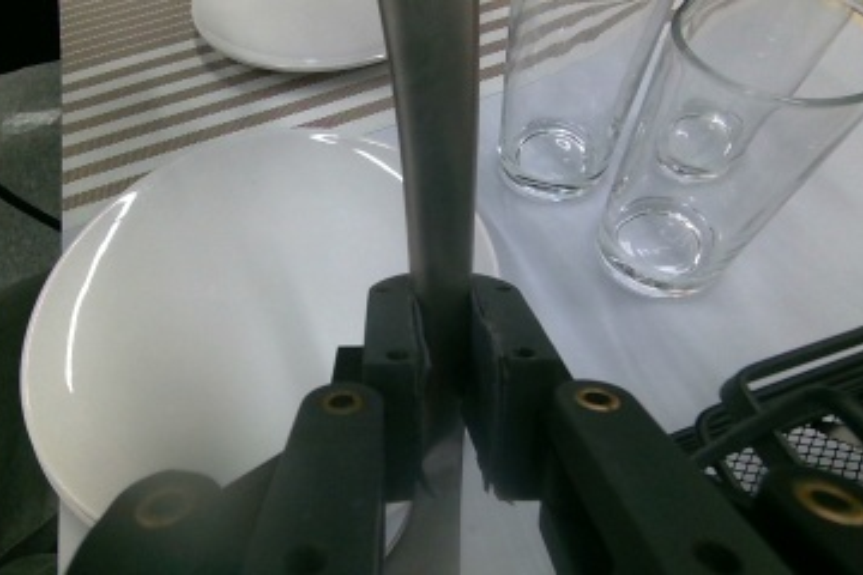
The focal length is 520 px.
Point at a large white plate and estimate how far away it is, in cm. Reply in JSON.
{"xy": [202, 300], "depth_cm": 24.0}
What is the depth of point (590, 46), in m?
0.194
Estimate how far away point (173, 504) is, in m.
0.055
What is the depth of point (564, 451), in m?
0.065
